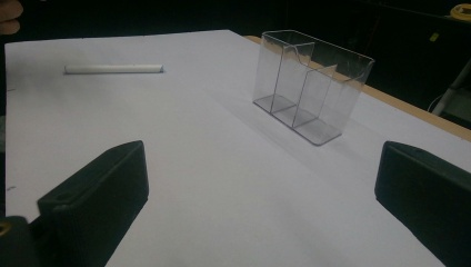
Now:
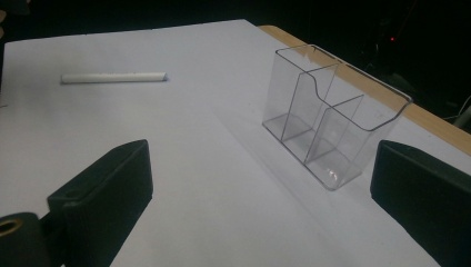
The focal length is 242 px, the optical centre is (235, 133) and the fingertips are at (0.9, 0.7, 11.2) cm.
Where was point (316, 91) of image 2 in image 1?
[298, 59]
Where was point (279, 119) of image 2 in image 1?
[267, 98]
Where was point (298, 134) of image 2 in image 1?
[284, 108]
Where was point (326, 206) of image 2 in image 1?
[314, 157]
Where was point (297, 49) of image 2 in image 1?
[280, 33]
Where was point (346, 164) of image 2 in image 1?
[328, 128]
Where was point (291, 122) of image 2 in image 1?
[277, 100]
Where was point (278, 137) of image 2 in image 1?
[267, 110]
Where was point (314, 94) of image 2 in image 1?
[297, 61]
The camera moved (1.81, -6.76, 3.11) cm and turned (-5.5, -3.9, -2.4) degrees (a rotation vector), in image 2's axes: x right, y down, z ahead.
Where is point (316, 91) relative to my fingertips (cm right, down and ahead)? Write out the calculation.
Same point in image 1: (298, 59)
Lens distortion: small
Corrected for the turn = (298, 59) rotated by (5.5, 3.9, 2.4) degrees = (322, 34)
Disparity in y = 34 − 91 = -57 px
Pixels from centre = 34 − 133 = -99 px
Depth = (focal length × move down − pixels from centre × move ahead) ÷ disparity = (242 × (-6.76) − (-99) × 3.11) ÷ (-57) = (-1635.92 − (-307.89)) ÷ (-57) = -1328.03 ÷ (-57) = 23.3 cm
Right of the camera = (x − centre x) × depth ÷ focal length = (316 − 235) × 23.3 ÷ 242 = 7.8 cm
Down from the camera = (y − centre y) × depth ÷ focal length = (91 − 133) × 23.3 ÷ 242 = -4.0 cm
Offset = (right, down, depth) − fingertips = (7.8, -4.0, 23.3) − (0.9, 0.7, 11.2) = (6.9, -4.7, 12.1) cm
Is that point where the fingertips would close? no
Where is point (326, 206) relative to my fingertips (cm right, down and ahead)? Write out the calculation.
Same point in image 1: (314, 157)
Lens distortion: small
Corrected for the turn = (314, 157) rotated by (5.5, 3.9, 2.4) degrees = (332, 138)
Disparity in y = 138 − 206 = -68 px
Pixels from centre = 138 − 133 = 5 px
Depth = (focal length × move down − pixels from centre × move ahead) ÷ disparity = (242 × (-6.76) − 5 × 3.11) ÷ (-68) = (-1635.92 − 15.55) ÷ (-68) = -1651.47 ÷ (-68) = 24.3 cm
Right of the camera = (x − centre x) × depth ÷ focal length = (326 − 235) × 24.3 ÷ 242 = 9.1 cm
Down from the camera = (y − centre y) × depth ÷ focal length = (206 − 133) × 24.3 ÷ 242 = 7.3 cm
Offset = (right, down, depth) − fingertips = (9.1, 7.3, 24.3) − (0.9, 0.7, 11.2) = (8.2, 6.6, 13.1) cm
Is that point where the fingertips would close? no
